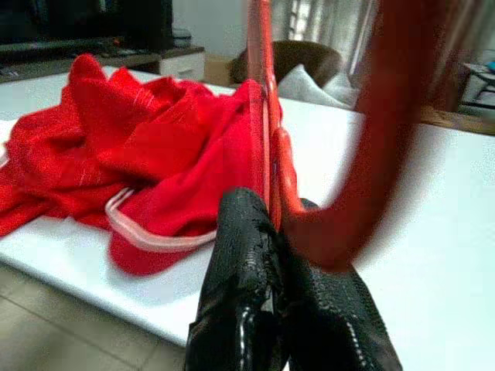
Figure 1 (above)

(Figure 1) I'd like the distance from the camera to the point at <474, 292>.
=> Around 0.263 metres.
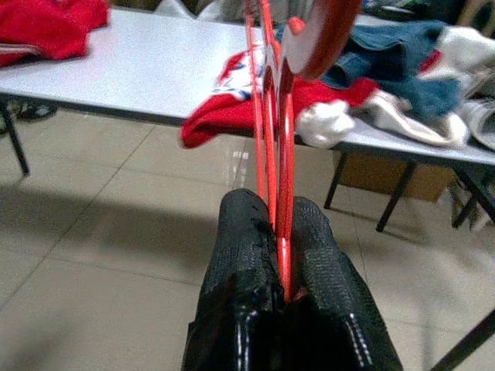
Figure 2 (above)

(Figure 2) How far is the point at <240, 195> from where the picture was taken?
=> Around 0.086 metres.
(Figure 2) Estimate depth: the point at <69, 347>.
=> It's about 0.820 metres away.
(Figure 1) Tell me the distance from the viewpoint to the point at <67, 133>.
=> It's about 0.291 metres away.
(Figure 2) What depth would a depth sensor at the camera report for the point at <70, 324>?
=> Its depth is about 0.862 metres.
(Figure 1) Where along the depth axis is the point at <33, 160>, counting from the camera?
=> Around 0.269 metres.
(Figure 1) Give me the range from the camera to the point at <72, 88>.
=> Around 0.285 metres.
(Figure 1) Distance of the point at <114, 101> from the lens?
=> Maybe 0.286 metres.
